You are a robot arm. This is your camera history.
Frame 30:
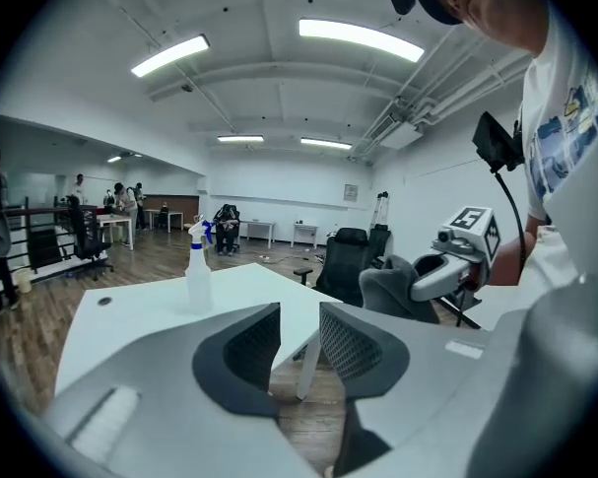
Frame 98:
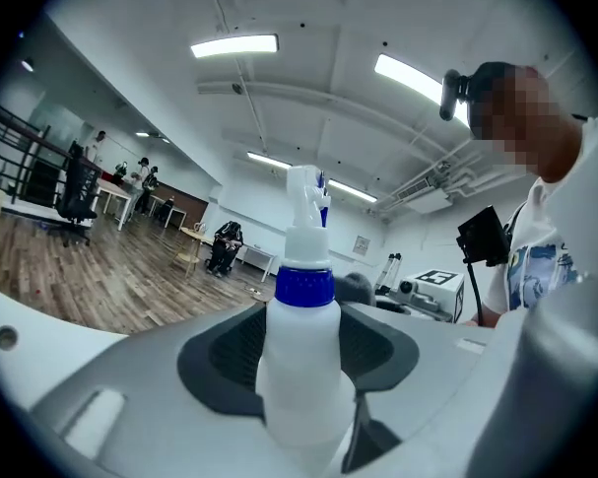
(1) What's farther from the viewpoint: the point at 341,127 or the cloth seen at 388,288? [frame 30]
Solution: The point at 341,127
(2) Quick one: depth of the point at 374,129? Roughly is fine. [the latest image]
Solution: 1.8m
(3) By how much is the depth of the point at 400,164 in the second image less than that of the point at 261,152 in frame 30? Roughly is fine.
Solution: 1.8m
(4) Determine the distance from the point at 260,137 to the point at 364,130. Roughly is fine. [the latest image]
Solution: 2.5m
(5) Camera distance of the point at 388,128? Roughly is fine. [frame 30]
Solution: 2.1m
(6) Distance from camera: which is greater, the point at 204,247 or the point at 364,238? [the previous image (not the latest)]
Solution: The point at 204,247
